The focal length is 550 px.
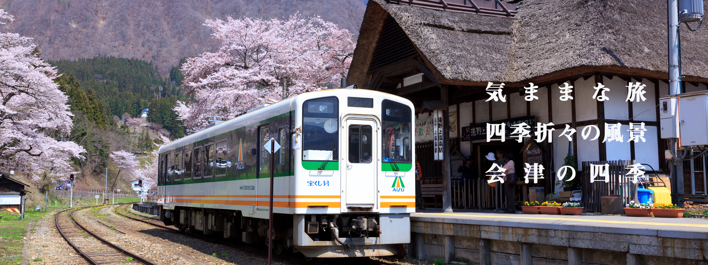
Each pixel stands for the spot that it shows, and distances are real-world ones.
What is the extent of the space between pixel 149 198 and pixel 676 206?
153ft

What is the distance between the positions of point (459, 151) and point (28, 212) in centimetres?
2884

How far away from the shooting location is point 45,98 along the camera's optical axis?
26.9 meters

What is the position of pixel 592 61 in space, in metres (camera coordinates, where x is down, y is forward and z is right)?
(-1.38, 10.62, 4.62)

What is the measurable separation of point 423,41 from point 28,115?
23.6 m

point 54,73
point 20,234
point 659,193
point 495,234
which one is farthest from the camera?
point 54,73

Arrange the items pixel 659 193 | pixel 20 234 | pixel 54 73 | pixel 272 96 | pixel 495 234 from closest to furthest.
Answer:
pixel 495 234, pixel 659 193, pixel 20 234, pixel 272 96, pixel 54 73

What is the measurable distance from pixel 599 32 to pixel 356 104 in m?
5.73

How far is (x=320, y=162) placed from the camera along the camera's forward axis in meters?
8.45

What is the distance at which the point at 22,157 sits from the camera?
1241 inches

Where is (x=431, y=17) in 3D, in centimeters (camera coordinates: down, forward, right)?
(-269, 1291, 183)

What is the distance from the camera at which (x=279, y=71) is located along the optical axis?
951 inches

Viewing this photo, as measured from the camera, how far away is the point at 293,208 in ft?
27.2

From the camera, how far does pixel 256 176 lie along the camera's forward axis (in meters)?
9.67

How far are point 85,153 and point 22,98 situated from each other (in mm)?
38320

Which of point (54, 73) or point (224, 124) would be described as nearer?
point (224, 124)

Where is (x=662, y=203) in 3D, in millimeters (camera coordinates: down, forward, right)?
(1309, 10117, 5685)

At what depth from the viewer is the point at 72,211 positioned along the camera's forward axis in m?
36.6

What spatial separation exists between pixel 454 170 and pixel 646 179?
18.5ft

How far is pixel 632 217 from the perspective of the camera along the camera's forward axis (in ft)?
28.9

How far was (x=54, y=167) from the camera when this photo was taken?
4044cm

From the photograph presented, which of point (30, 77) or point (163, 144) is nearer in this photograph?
point (163, 144)

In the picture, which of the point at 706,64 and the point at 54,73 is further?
the point at 54,73
